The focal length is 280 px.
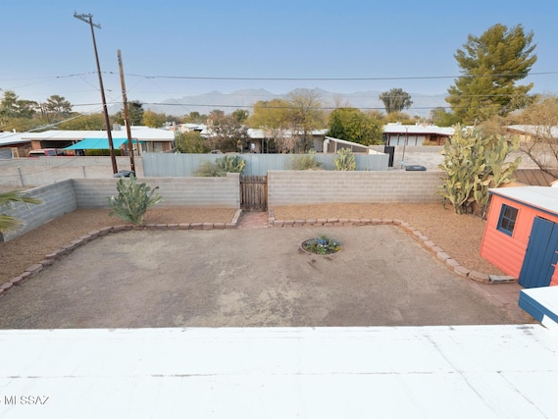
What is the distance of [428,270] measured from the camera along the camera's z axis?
634 centimetres

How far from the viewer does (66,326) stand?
15.1 feet

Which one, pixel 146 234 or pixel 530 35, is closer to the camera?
pixel 146 234

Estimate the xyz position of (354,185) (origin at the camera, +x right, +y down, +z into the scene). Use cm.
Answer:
(289, -90, 1077)

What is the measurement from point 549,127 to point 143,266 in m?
16.7

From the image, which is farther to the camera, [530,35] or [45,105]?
[45,105]

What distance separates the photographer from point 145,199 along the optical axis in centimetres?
883

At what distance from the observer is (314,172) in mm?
10613

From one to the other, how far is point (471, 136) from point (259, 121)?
22.1 metres

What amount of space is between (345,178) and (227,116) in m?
18.5

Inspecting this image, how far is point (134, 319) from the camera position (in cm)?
478

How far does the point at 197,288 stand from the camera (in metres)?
5.70

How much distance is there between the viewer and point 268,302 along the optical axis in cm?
527

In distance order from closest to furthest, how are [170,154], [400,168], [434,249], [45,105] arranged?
[434,249] < [170,154] < [400,168] < [45,105]

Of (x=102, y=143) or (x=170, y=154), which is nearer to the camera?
(x=170, y=154)

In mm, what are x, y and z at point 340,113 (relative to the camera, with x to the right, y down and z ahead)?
(5284, -8202, 24031)

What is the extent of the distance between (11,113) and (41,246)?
57.4m

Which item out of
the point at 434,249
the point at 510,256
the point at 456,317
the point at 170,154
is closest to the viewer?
the point at 456,317

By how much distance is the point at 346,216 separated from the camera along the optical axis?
31.8 feet

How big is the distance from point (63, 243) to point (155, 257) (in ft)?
8.65

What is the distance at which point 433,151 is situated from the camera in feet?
83.2

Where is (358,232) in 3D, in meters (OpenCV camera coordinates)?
(2.43, 0.68, 8.60)

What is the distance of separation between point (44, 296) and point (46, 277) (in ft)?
2.87
